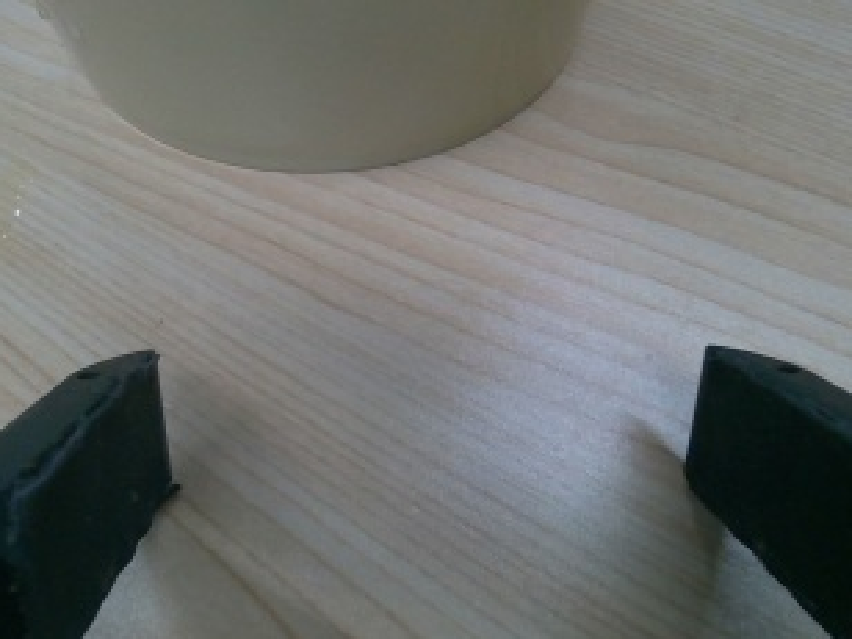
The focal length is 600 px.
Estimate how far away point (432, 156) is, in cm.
13.3
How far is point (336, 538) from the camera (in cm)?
9.5
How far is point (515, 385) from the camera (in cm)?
10.7
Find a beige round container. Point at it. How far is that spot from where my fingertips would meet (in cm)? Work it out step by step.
Where the fingertips would meet: at (422, 366), depth ≈ 11.2 cm
Beige round container: at (272, 84), depth ≈ 11.0 cm
Forward = object depth − fingertip depth = 11.0 − 11.2 = -0.2 cm
Right of the fingertips ≈ -2.8 cm
Down from the fingertips ≈ -5.2 cm
Distance = √(forward² + right² + down²) = √((-0.2)² + (-2.8)² + (-5.2)²) = 5.9 cm
